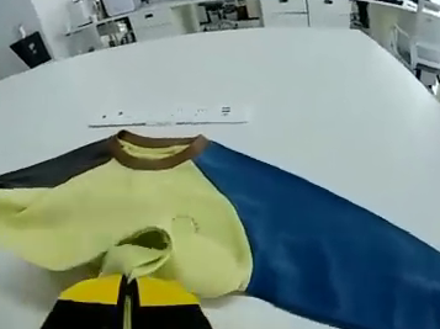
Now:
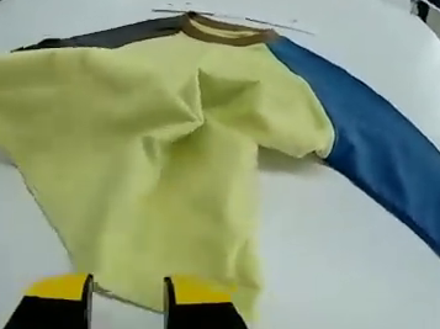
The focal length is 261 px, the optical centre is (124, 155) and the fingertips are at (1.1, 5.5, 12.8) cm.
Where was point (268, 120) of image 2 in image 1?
[192, 262]
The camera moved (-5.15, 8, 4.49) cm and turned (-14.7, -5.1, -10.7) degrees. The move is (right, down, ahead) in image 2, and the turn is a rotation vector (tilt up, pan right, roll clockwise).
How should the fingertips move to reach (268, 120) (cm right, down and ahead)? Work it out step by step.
Match in image 1: (192, 262)
Lens distortion: too large to triangulate
Depth ≈ 15.9 cm
Right of the camera ≈ 9.9 cm
Down from the camera ≈ -2.4 cm
From the fingertips = (right, down, depth) - fingertips = (9.9, -2.4, 15.9) - (1.1, 5.5, 12.8) = (8.8, -7.9, 3.1) cm
Would the fingertips close on that exact spot? no
